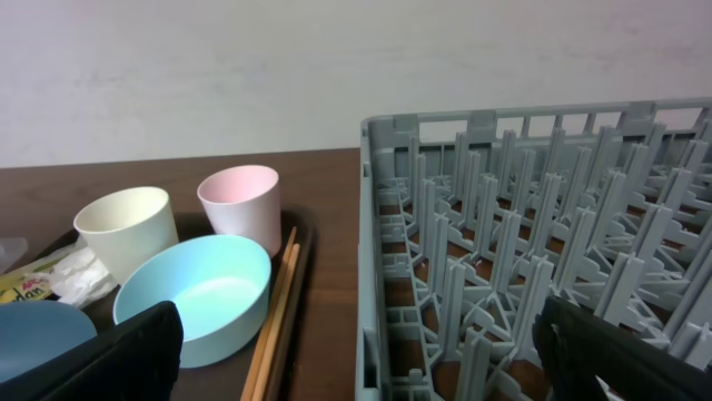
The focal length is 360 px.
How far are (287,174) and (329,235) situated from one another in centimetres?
18.1

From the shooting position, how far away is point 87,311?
1.079 feet

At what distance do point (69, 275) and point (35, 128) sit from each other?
453 millimetres

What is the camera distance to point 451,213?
421 mm

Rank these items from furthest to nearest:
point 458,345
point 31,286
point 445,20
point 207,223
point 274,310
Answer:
point 445,20 → point 207,223 → point 31,286 → point 274,310 → point 458,345

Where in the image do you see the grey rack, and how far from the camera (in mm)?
(534, 233), 332 mm

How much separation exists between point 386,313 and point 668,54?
1.944ft

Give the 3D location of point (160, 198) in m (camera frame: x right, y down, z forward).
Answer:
(-0.182, 0.000, 0.341)

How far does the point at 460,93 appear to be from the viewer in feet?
1.883

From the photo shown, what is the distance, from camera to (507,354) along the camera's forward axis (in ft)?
0.825

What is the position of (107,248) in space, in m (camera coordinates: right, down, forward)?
(-0.206, 0.042, 0.301)

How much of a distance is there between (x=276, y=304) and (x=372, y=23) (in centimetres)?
42.3

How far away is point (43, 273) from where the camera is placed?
0.345m

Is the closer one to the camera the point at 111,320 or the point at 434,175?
the point at 111,320

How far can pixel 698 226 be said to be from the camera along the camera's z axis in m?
0.364

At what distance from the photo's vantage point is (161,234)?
1.055 feet

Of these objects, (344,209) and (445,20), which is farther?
(445,20)

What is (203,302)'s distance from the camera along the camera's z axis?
0.324 metres
